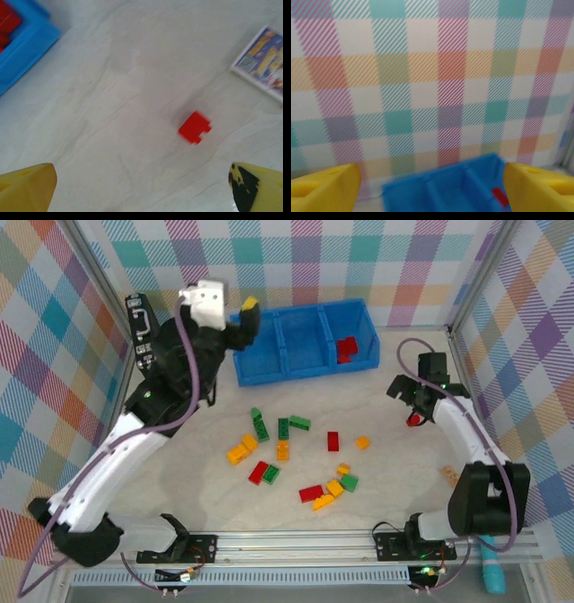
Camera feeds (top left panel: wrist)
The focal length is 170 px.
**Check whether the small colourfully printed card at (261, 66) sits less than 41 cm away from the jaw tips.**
Yes.

